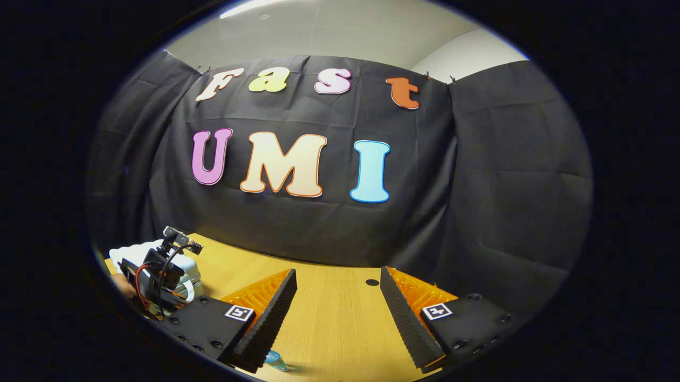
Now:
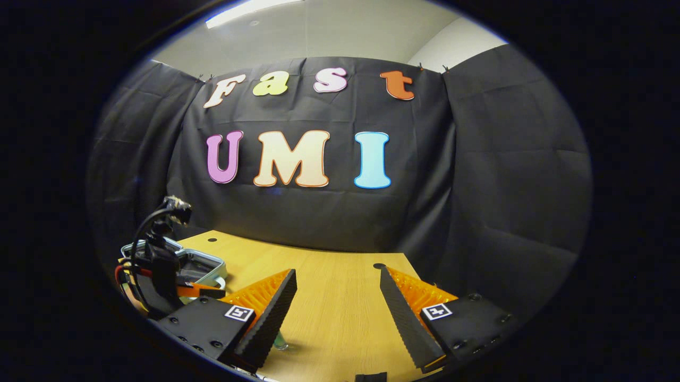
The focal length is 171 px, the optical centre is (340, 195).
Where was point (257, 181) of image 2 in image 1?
[244, 186]
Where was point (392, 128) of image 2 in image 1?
[393, 138]
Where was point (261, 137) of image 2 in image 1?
[252, 137]
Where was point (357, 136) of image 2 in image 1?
[356, 144]
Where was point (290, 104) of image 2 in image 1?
[287, 104]
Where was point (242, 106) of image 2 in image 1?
[235, 102]
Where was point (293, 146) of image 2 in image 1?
[286, 150]
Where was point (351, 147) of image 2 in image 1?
[350, 155]
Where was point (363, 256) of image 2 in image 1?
[354, 270]
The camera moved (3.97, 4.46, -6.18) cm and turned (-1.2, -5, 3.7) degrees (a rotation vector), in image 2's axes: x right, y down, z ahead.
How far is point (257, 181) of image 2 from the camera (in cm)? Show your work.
Match in image 1: (244, 186)
Lens distortion: too large to triangulate
Estimated depth ≈ 79.5 cm
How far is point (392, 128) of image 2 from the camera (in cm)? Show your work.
Match in image 1: (393, 138)
Lens distortion: too large to triangulate
Estimated depth ≈ 82.3 cm
